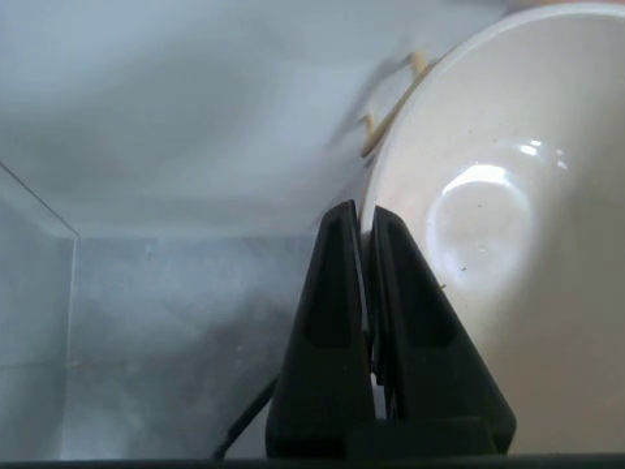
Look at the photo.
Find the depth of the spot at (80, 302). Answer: Close to 80.0 centimeters.
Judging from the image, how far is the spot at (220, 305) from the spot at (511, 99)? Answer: ~79.9 centimeters
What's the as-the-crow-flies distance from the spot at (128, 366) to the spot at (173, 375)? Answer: Just about 8.4 centimeters.
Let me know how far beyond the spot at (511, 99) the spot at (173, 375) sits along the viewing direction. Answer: By about 68.4 centimeters.
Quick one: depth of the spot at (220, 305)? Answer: 87.2 centimeters or so.
